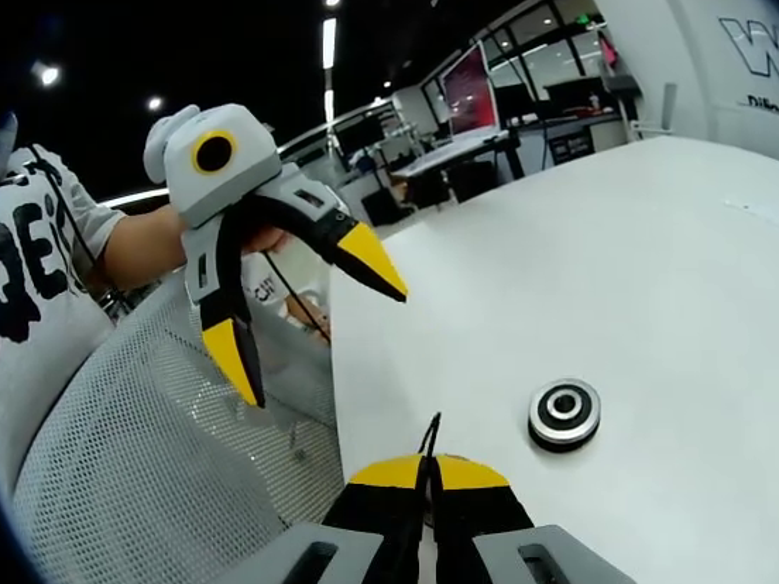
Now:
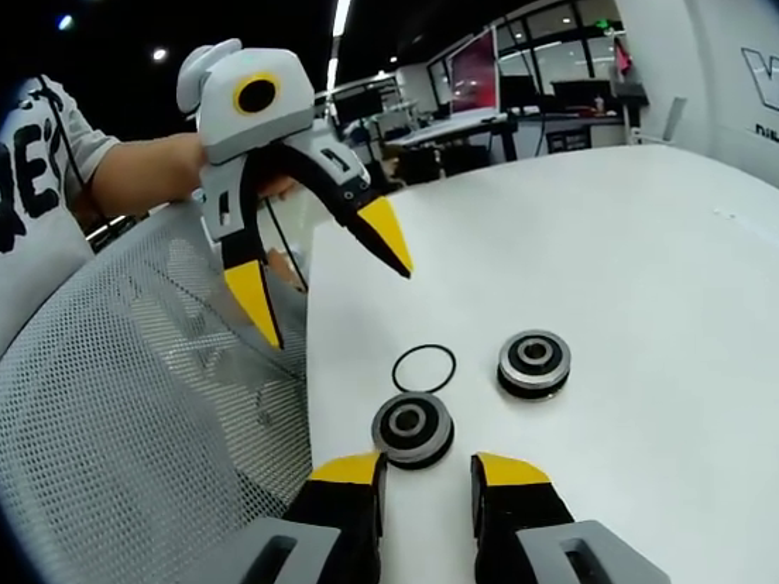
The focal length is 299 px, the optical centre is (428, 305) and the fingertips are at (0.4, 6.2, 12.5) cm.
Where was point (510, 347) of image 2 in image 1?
[539, 402]
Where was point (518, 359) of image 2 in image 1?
[548, 414]
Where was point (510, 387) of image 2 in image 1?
[541, 442]
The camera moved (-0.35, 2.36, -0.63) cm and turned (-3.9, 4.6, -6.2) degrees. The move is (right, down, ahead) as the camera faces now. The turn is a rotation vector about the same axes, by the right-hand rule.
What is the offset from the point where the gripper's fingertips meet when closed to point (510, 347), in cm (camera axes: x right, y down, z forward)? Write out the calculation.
Match in image 1: (539, 402)
Lens distortion: too large to triangulate
Estimated depth: about 16.6 cm
Right of the camera: about 4.7 cm
Down from the camera: about 2.5 cm
Offset = (right, down, depth) - fingertips = (4.7, 2.5, 16.6) - (0.4, 6.2, 12.5) = (4.3, -3.7, 4.1) cm
Between the fingers? no
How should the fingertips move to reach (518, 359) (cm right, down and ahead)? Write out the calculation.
Match in image 1: (548, 414)
Lens distortion: too large to triangulate
Estimated depth: about 15.7 cm
Right of the camera: about 4.9 cm
Down from the camera: about 3.0 cm
Offset = (right, down, depth) - fingertips = (4.9, 3.0, 15.7) - (0.4, 6.2, 12.5) = (4.5, -3.2, 3.2) cm
Between the fingers? no
